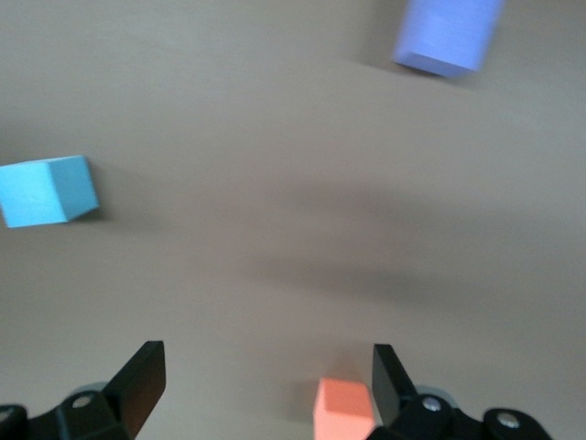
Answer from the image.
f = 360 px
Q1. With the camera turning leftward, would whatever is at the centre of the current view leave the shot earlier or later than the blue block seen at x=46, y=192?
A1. Earlier

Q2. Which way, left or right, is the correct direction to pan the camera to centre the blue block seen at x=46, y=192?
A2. Left

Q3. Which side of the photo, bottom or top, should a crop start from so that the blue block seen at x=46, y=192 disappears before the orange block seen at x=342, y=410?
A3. Top

